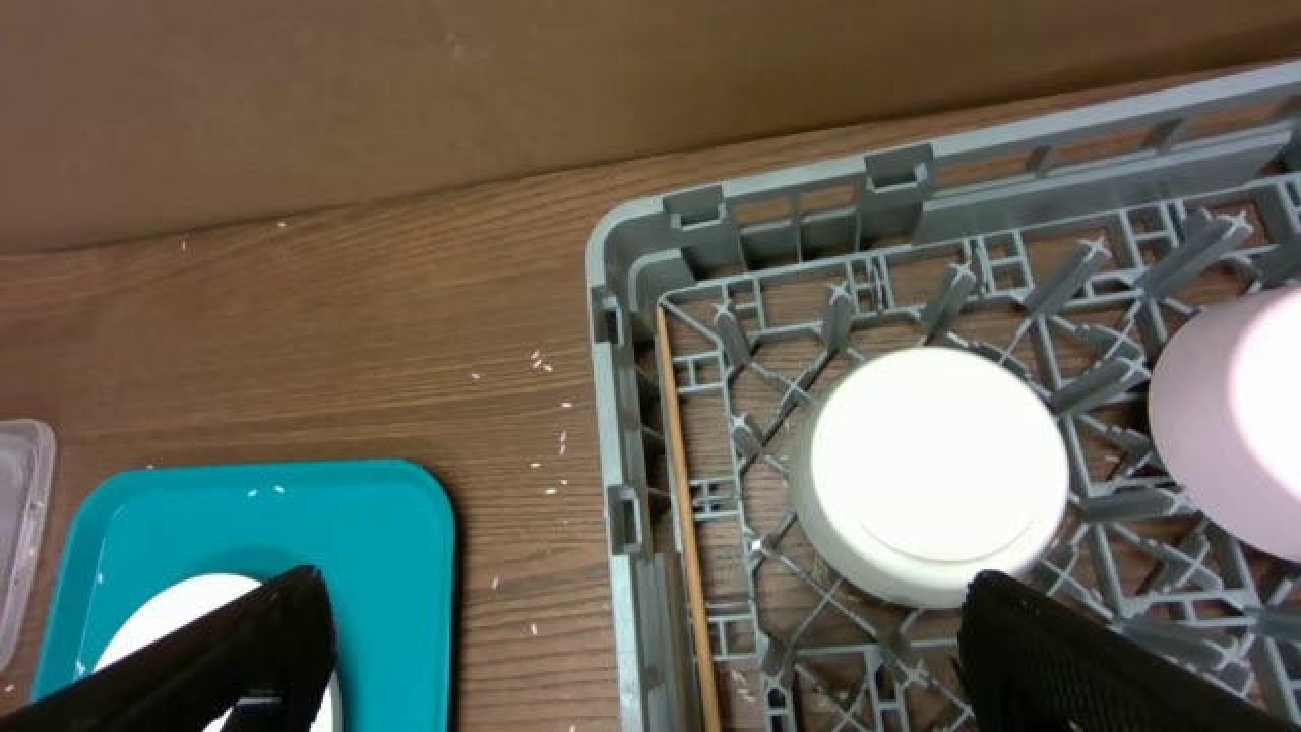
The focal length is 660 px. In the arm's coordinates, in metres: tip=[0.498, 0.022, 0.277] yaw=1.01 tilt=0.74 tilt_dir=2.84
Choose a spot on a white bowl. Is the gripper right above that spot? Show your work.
White bowl: at (927, 460)
Where the gripper would land: (762, 567)
Gap right in the picture ≈ 0.074 m
Gap up in the picture ≈ 0.043 m
Picture right, in the arm's axes = (cos(yaw), sin(yaw)) = (cos(1.01), sin(1.01)) = (0.532, 0.847)
Picture up, in the arm's axes = (-sin(yaw), cos(yaw)) = (-0.847, 0.532)
Move = gap right · picture right + gap up · picture up = 0.074 · (0.532, 0.847) + 0.043 · (-0.847, 0.532) = (0.003, 0.086) m
Target = tip + move = (0.498, 0.022) + (0.003, 0.086) = (0.501, 0.108) m
Length of the move = √(0.003² + 0.086²) = 0.086 m
Lined up (within 0.02 m)? 0.086 ≥ 0.02, so no
